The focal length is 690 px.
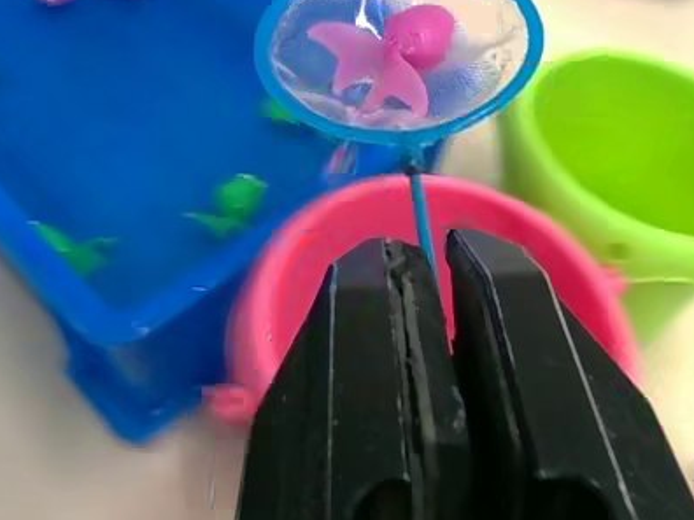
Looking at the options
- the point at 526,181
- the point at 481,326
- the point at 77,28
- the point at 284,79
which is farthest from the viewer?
the point at 77,28

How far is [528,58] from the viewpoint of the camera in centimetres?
17.2

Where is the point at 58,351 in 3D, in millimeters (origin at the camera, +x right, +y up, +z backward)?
(-110, -34, -272)

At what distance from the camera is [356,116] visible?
16.6 centimetres

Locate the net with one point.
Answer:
(402, 44)

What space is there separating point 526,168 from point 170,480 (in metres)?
0.166

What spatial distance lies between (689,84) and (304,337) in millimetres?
272

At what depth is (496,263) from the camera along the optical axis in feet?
0.248

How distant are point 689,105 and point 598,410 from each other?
26.8cm

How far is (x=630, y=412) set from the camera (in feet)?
0.201

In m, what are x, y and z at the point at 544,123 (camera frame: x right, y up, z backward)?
(0.080, 0.056, -0.272)

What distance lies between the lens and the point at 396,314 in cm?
7.1

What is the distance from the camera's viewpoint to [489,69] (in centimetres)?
17.1

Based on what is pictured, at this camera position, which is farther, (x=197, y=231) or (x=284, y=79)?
(x=197, y=231)

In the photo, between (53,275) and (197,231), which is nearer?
(53,275)

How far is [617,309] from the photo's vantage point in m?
0.198

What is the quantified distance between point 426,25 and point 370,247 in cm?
11.4

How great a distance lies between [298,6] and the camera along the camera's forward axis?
0.190 meters
